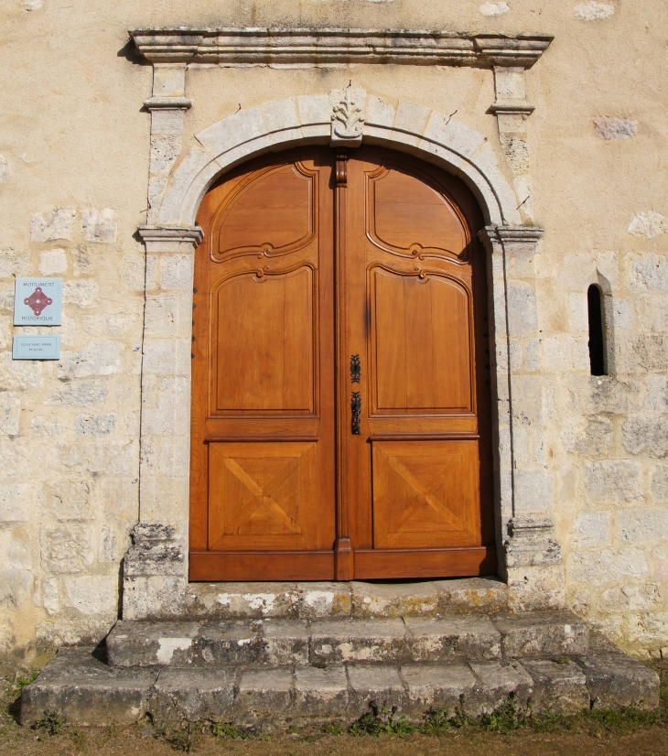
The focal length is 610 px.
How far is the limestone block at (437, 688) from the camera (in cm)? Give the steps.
Opposite edges: (403, 683), (475, 679)
Physical span: about 33.8 cm
Span in the image = sqrt((475 - 403)^2 + (683 - 679)^2) = 72 px
Distance from the camera = focal length * physical span / span in the image = 610 * 33.8 / 72 = 286.4 cm
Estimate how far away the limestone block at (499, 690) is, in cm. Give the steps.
Opposite edges: (477, 686), (533, 686)
Physical span: about 26.4 cm
Span in the image = 533 - 477 = 56 px
Distance from the camera = focal length * physical span / span in the image = 610 * 26.4 / 56 = 287.6 cm
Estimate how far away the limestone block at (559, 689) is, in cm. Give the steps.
Opposite edges: (520, 661), (589, 707)
Physical span: about 39.2 cm
Span in the image = sqrt((589 - 520)^2 + (707 - 661)^2) = 83 px
Distance from the camera = focal length * physical span / span in the image = 610 * 39.2 / 83 = 288.1 cm
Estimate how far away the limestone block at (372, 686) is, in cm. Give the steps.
Opposite edges: (351, 689), (404, 689)
Physical span: about 24.8 cm
Span in the image = 404 - 351 = 53 px
Distance from the camera = focal length * physical span / span in the image = 610 * 24.8 / 53 = 285.4 cm
